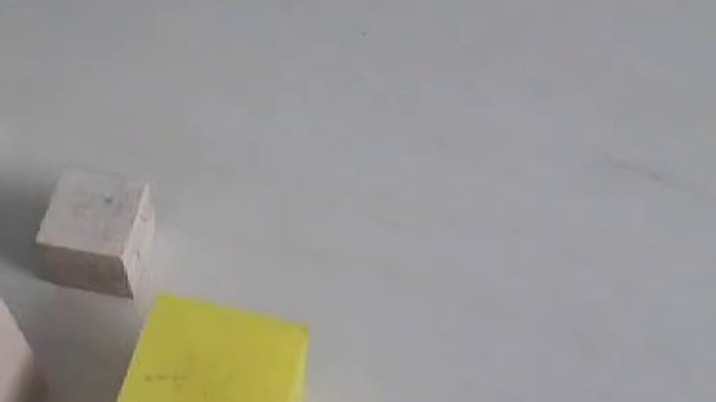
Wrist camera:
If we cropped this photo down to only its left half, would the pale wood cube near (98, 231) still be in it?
Yes
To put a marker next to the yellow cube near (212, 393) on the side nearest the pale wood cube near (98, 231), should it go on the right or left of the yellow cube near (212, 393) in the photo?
Left
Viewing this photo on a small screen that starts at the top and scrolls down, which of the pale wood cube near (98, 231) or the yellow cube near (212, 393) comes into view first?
The pale wood cube
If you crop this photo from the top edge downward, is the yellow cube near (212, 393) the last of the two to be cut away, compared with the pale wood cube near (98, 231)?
Yes
